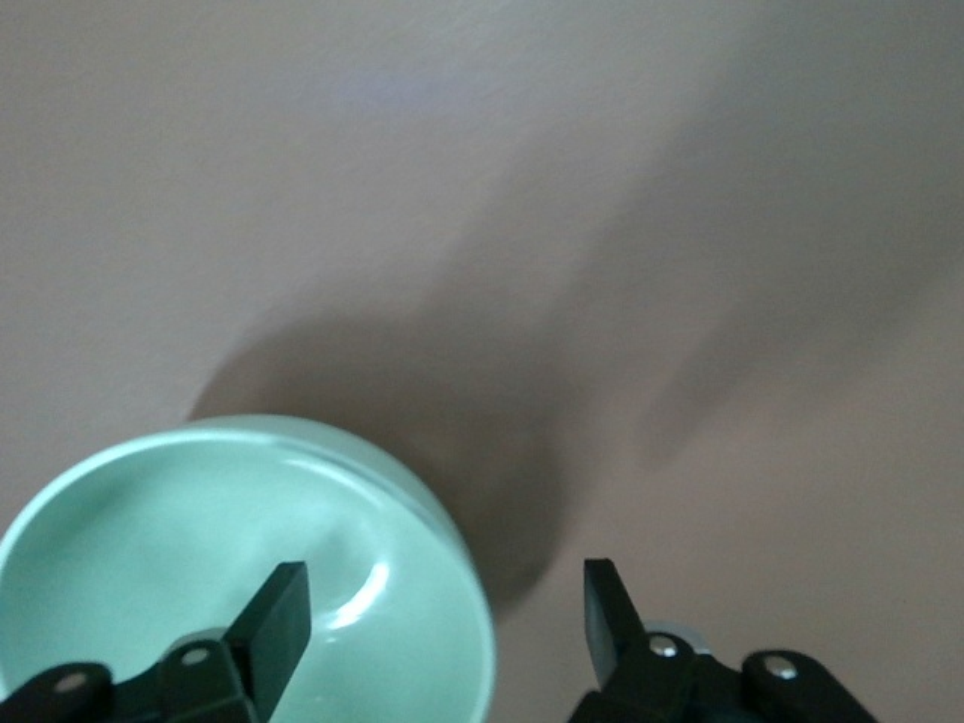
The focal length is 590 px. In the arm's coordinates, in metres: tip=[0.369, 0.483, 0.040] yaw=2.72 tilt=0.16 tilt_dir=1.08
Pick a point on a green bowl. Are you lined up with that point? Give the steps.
Green bowl: pixel (142, 550)
Spot straight below the gripper: (454, 509)
Offset right in the picture ~ -0.094 m
Offset up in the picture ~ -0.001 m
Picture right, in the arm's axes = (cos(yaw), sin(yaw)) = (cos(2.72), sin(2.72)) = (-0.912, 0.409)
Picture up, in the arm's axes = (-sin(yaw), cos(yaw)) = (-0.409, -0.912)
Move = offset right * picture right + offset up * picture up = -0.094 * (-0.912, 0.409) + (-0.001) * (-0.409, -0.912) = (0.086, -0.038) m
Target = tip + move = (0.369, 0.483) + (0.086, -0.038) = (0.455, 0.445) m
Distance to move = sqrt(0.086**2 + (-0.038)**2) = 0.094 m
Lined up (within 0.02 m)? 0.094 >= 0.02, so no
